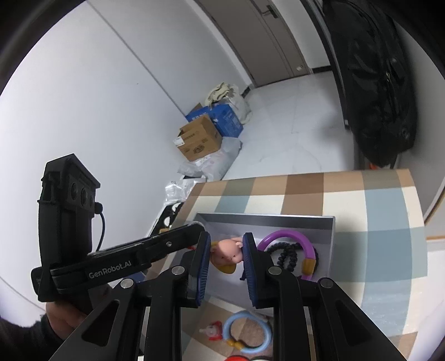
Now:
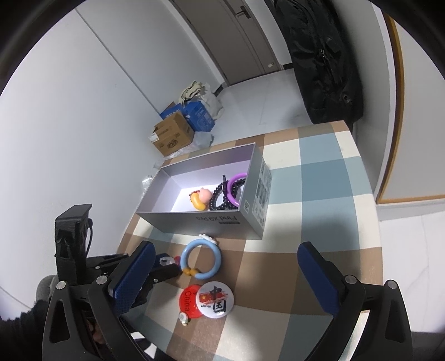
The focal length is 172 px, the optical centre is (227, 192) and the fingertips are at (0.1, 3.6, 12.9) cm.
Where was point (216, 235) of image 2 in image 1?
[268, 313]
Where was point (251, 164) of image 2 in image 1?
[332, 249]
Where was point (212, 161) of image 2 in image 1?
[273, 222]
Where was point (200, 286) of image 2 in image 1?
[246, 359]
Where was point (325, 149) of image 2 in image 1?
[391, 210]
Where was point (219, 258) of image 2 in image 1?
[269, 337]
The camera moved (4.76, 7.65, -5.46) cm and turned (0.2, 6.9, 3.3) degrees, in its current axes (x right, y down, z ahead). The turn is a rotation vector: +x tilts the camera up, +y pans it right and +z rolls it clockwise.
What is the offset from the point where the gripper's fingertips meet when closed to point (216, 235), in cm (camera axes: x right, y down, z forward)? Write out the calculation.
In image 1: (268, 313)
Lens distortion: too large to triangulate
Depth by eye ~ 21.0 cm
Right of the camera ~ -1.4 cm
Down from the camera ~ 5.4 cm
From the fingertips = (right, down, depth) - fingertips = (-1.4, 5.4, 21.0) - (0.1, 3.6, 12.9) = (-1.5, 1.8, 8.1) cm
Between the fingers? no
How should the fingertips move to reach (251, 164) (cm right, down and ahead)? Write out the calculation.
In image 1: (332, 249)
Lens distortion: too large to triangulate
Depth by eye ~ 17.7 cm
Right of the camera = (x - centre x) * depth / focal length = (251 - 227) * 17.7 / 172 = 2.5 cm
Down from the camera = (y - centre y) * depth / focal length = (164 - 192) * 17.7 / 172 = -2.9 cm
From the fingertips = (right, down, depth) - fingertips = (2.5, -2.9, 17.7) - (0.1, 3.6, 12.9) = (2.4, -6.5, 4.8) cm
Between the fingers? no
